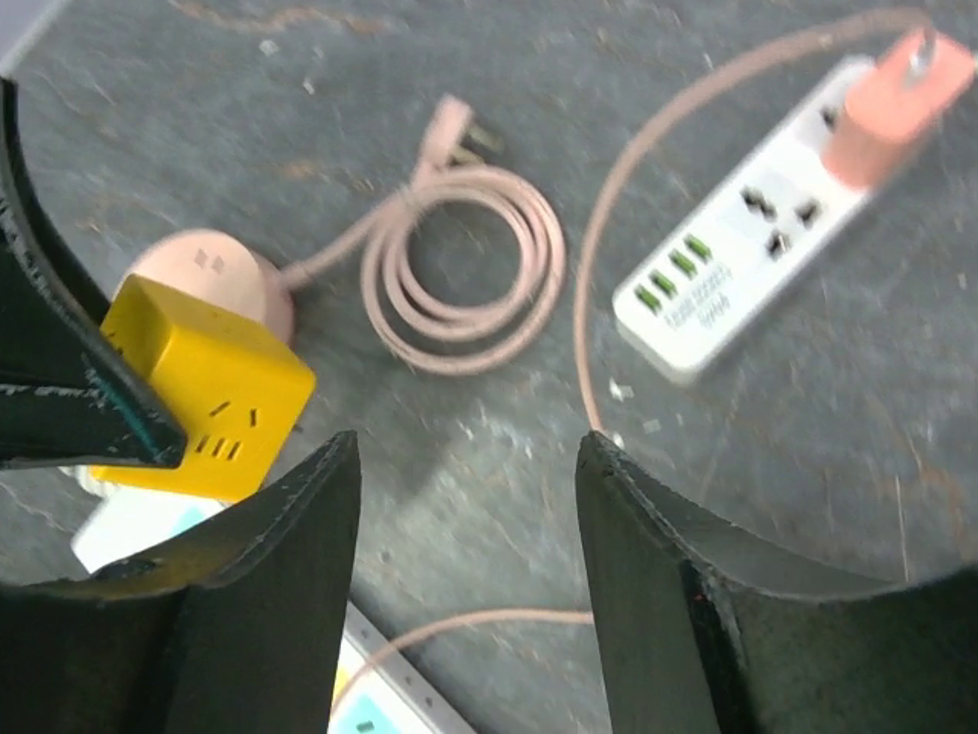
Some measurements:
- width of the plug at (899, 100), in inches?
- about 1.2 in
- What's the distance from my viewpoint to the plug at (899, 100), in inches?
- about 9.3 in
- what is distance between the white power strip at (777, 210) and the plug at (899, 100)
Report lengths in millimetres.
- about 60 mm
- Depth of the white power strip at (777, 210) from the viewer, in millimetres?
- about 283 mm
